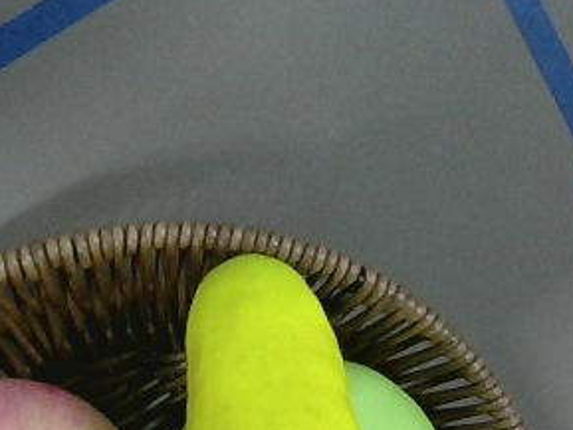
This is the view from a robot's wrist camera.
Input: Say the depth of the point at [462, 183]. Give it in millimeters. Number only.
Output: 288
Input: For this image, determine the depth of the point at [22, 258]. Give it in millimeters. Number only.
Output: 221
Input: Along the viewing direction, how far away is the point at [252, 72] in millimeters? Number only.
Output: 268
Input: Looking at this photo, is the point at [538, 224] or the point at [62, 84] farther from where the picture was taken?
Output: point at [538, 224]
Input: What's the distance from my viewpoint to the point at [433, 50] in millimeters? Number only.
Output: 279
